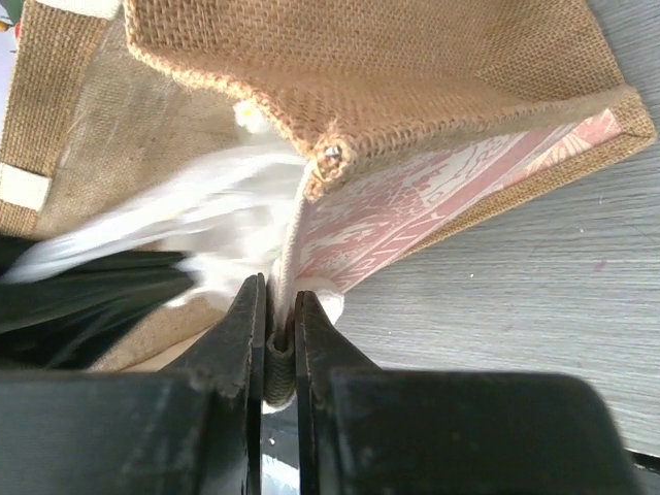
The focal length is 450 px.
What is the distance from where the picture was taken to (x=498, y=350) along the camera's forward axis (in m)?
0.32

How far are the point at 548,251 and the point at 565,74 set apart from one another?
105 millimetres

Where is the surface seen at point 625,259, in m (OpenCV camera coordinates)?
(0.166, 0.007, 0.264)

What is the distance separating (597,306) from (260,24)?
0.837 ft

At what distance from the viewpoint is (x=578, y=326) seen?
286mm

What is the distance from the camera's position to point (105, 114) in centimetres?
22.4

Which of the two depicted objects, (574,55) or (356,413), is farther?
(574,55)

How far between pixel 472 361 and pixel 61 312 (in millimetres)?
277

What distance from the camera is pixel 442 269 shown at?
34.3cm

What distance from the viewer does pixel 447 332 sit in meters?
0.35

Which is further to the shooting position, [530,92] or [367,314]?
[367,314]

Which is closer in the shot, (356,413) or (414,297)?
(356,413)

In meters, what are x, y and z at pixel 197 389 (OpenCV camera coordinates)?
(-0.011, 0.012, 0.036)

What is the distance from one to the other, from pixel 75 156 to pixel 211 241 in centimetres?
10.1

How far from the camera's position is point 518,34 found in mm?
248

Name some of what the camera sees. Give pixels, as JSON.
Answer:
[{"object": "stiffer burlap tote", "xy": [432, 62]}]

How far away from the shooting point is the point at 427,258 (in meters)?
0.35

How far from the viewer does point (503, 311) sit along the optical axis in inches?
12.46
